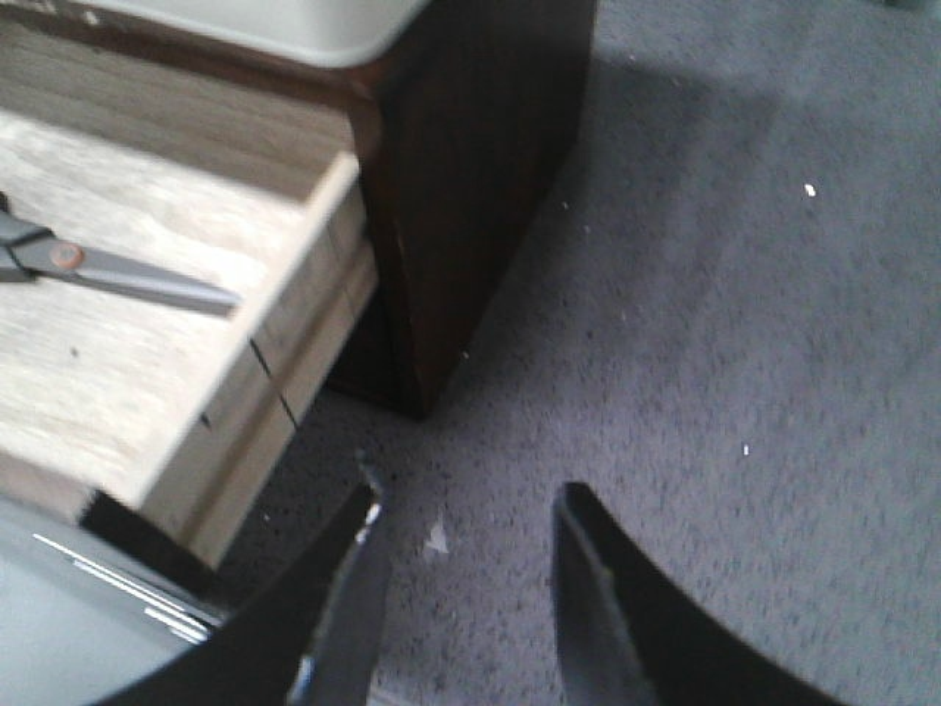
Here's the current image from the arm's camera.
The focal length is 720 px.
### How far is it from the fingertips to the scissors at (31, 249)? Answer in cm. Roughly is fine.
About 25 cm straight-line.

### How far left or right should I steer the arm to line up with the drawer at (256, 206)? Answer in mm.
About 87 mm left, I think.

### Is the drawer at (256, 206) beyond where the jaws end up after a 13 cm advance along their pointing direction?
Yes

